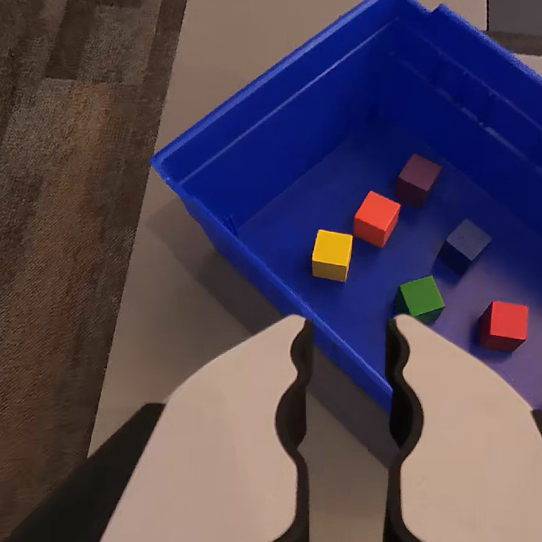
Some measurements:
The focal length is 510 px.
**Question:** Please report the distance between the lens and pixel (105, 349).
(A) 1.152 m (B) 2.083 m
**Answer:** (A) 1.152 m

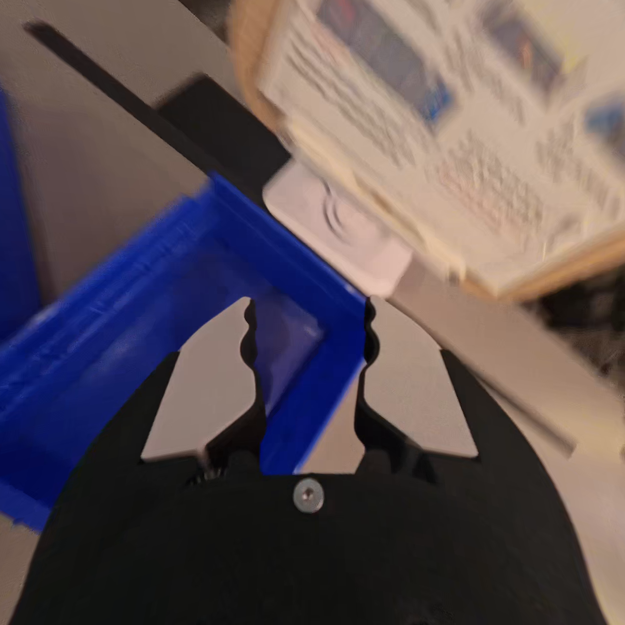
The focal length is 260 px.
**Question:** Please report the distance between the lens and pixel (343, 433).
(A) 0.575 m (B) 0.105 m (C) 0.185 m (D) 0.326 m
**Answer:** (D) 0.326 m

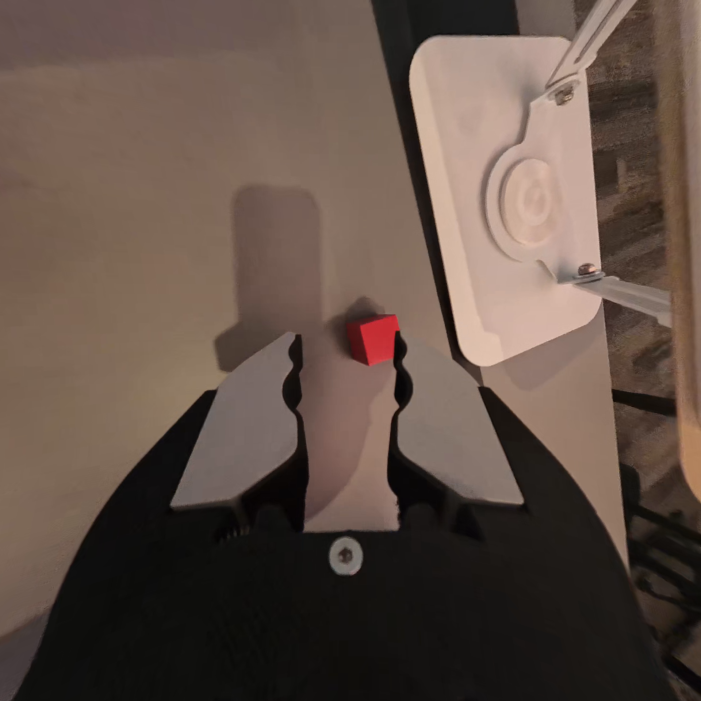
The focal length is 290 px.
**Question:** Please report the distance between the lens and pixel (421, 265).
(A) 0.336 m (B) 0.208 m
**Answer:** (B) 0.208 m

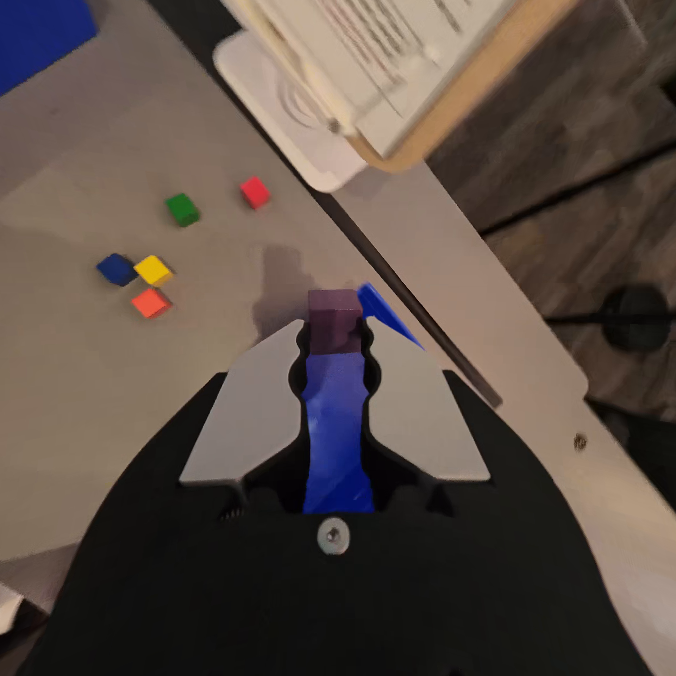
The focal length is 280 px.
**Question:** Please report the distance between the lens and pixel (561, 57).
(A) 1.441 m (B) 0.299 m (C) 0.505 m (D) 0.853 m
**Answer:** (A) 1.441 m

